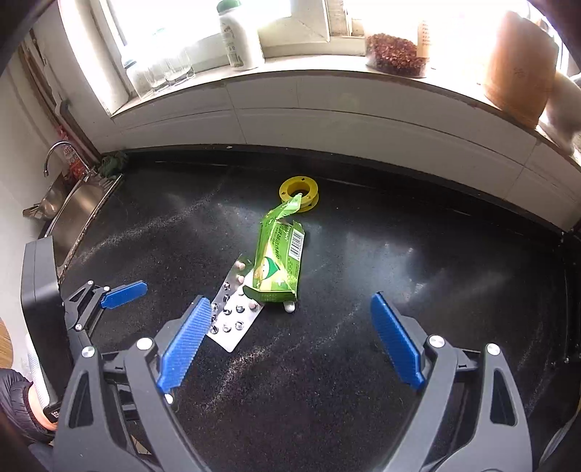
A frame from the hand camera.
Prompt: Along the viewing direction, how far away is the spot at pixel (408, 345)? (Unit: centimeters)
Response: 7.3cm

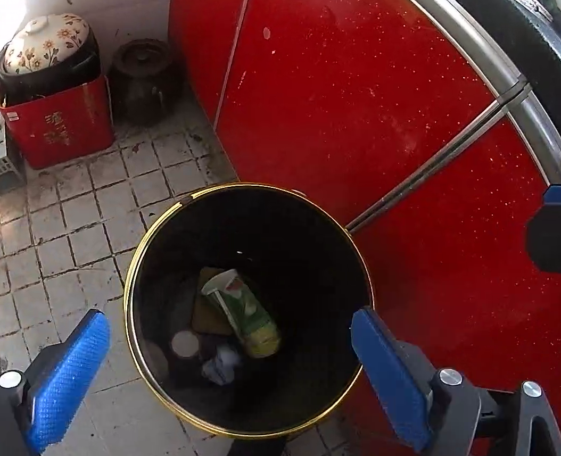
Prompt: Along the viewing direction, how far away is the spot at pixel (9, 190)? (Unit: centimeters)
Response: 67.1cm

